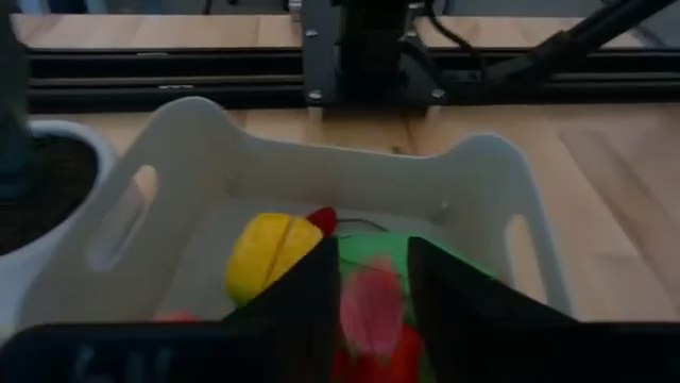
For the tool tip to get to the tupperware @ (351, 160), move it 5 mm to the left, 3 mm up and 110 mm forward.
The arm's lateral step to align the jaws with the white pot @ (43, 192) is 150 mm to the left.
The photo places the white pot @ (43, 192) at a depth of 158 mm.
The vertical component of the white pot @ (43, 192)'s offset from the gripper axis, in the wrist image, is 3 mm up.
